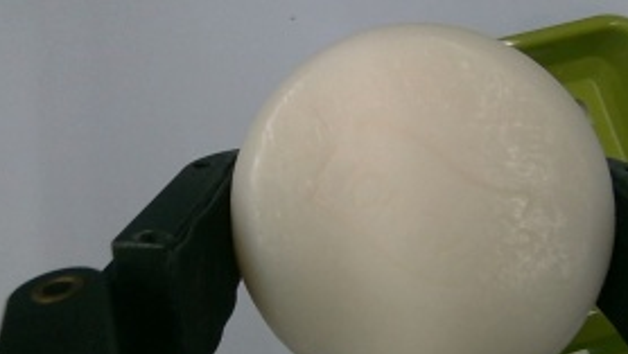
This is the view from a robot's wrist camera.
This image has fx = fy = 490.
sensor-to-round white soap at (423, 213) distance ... 7.1cm
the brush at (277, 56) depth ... no brush visible
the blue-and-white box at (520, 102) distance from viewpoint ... not in frame
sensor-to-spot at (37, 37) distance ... 25.0cm
